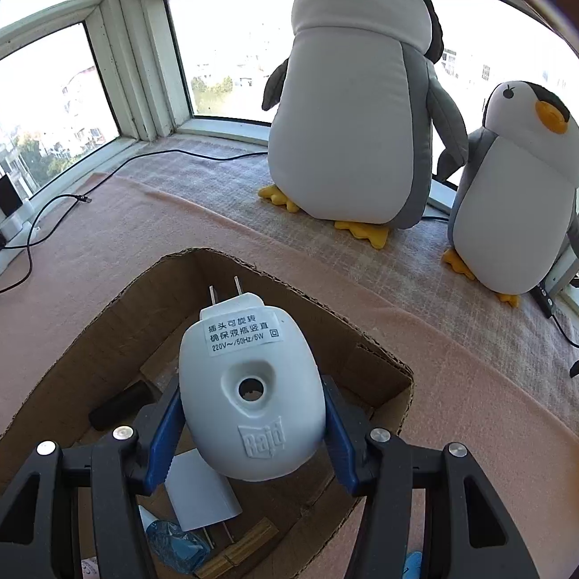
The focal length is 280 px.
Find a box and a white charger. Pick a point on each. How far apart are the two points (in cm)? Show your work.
Box: at (290, 515), depth ≈ 13.0 cm
White charger: at (250, 382), depth ≈ 8.7 cm
Offset in the image plane ≈ 10.3 cm
Depth offset = 13.0 - 8.7 = 4.3 cm
Total distance = sqrt(offset in the image plane^2 + depth offset^2) = sqrt(10.3^2 + 4.3^2) = 11.2 cm
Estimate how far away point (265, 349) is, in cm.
8.8
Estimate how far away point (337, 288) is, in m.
0.22
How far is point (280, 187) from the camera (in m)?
0.28
